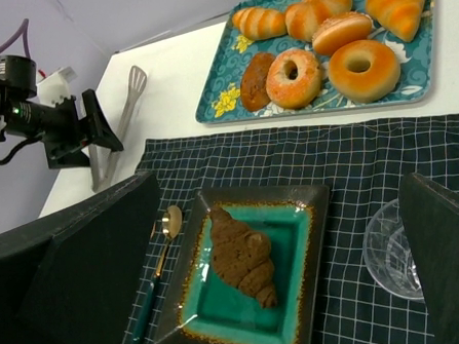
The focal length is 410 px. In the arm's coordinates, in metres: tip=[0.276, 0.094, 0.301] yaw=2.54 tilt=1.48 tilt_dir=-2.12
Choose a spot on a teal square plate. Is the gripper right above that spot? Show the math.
Teal square plate: at (212, 325)
Where the gripper would land: (446, 310)
Gap right in the picture ≈ -0.260 m
Gap up in the picture ≈ 0.006 m, after correcting for the viewing angle (in raw pixels, the point is below the landing spot)
Picture right, in the arm's axes = (cos(yaw), sin(yaw)) = (cos(2.54), sin(2.54)) = (-0.824, 0.566)
Picture up, in the arm's axes = (-sin(yaw), cos(yaw)) = (-0.566, -0.824)
Move = gap right × picture right + gap up × picture up = -0.260 × (-0.824, 0.566) + 0.006 × (-0.566, -0.824) = (0.211, -0.152) m
Goal = tip + move = (0.276, 0.094) + (0.211, -0.152) = (0.487, -0.058) m
Length of the move = √(0.211² + (-0.152)²) = 0.260 m
Lined up (within 0.02 m)? 0.260 ≥ 0.02, so no
